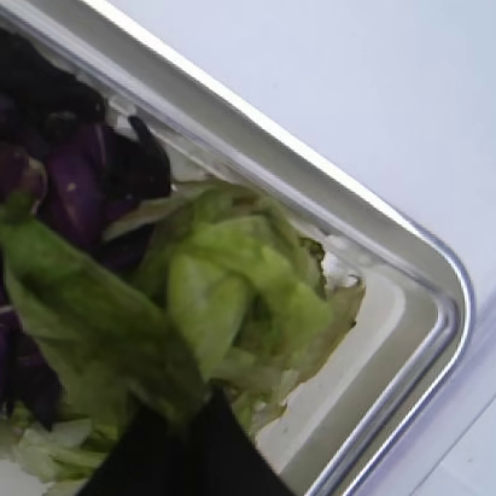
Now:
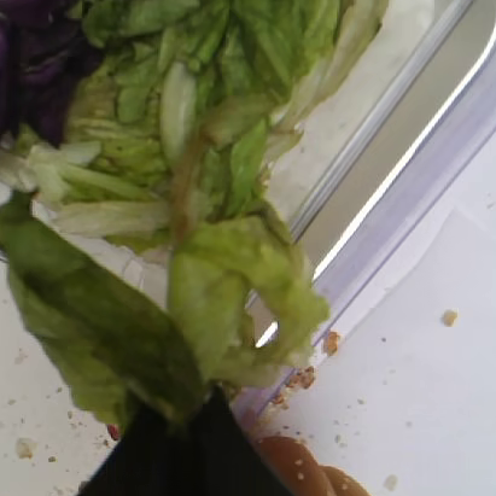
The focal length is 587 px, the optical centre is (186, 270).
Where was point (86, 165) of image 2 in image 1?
[76, 448]
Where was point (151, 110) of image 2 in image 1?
hidden
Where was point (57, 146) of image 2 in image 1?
[49, 428]
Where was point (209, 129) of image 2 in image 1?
hidden
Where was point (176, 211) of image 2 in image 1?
hidden
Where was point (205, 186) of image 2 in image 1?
hidden
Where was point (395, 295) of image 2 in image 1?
out of view
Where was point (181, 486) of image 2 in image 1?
on the gripper
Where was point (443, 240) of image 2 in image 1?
[427, 492]
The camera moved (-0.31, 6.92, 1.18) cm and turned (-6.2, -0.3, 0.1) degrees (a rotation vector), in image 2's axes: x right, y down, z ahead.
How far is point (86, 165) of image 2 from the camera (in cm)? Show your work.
Match in image 1: (76, 448)
Lens distortion: small
With the camera's turn undone = (76, 448) rotated by (6.2, 0.3, -0.1) degrees = (82, 381)
Disparity in y = 381 - 165 = 216 px
Pixels from centre = 381 - 270 = 111 px
Depth = (focal length · move down - pixels from centre · move ahead) / disparity = (587 · 6.92 - 111 · 1.18) / 216 = (4062.04 - 130.98) / 216 = 3931.06 / 216 = 18.2 cm
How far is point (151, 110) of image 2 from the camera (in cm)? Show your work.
Match in image 1: hidden, so can't triangulate
Depth by eye ≈ 18.4 cm
